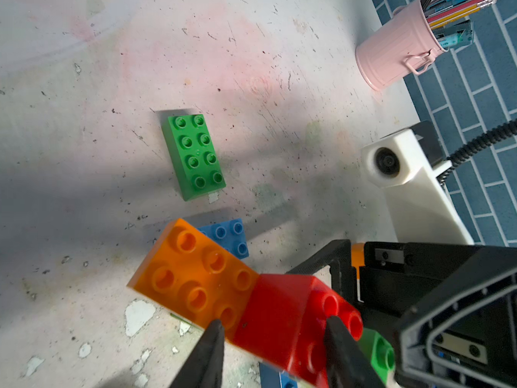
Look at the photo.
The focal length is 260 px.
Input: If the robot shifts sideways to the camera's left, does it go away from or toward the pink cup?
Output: away from
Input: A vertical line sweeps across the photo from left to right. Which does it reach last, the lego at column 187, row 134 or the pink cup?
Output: the pink cup
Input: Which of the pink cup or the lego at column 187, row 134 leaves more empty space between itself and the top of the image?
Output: the lego
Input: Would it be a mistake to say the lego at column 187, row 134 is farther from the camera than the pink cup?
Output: yes
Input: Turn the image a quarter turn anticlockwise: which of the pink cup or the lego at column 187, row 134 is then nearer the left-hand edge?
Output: the pink cup
